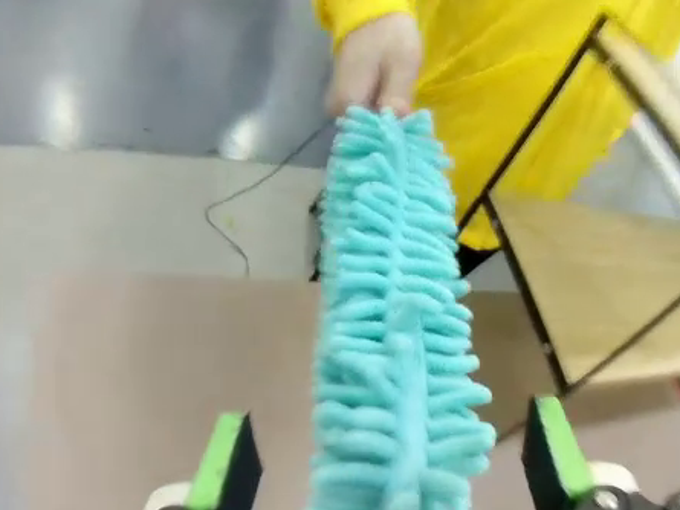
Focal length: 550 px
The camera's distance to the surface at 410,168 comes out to 0.27 m.
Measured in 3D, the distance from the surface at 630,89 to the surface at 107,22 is 2.43 m.
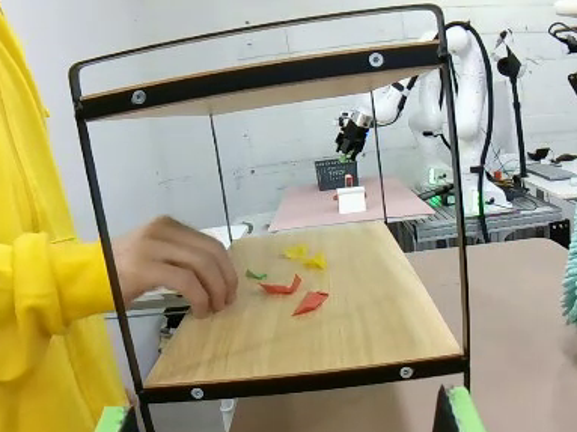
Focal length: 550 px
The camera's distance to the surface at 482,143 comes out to 1.97 m.
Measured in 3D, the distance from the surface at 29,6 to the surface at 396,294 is 2.11 m.
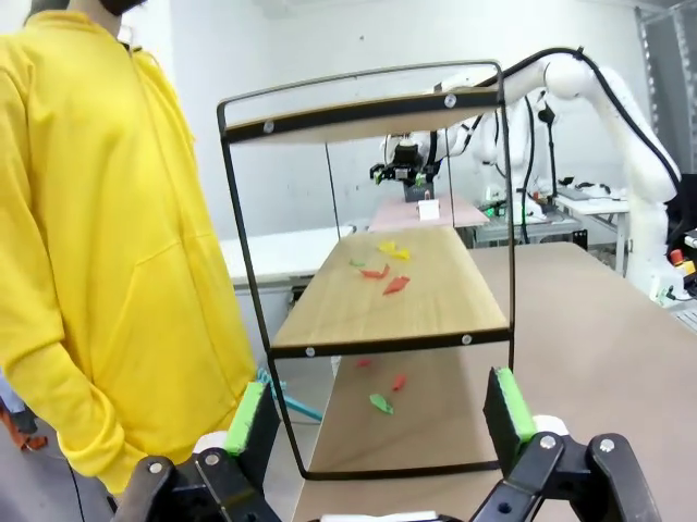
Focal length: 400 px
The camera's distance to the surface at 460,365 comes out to 0.54 m.
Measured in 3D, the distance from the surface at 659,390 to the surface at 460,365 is 0.29 m.
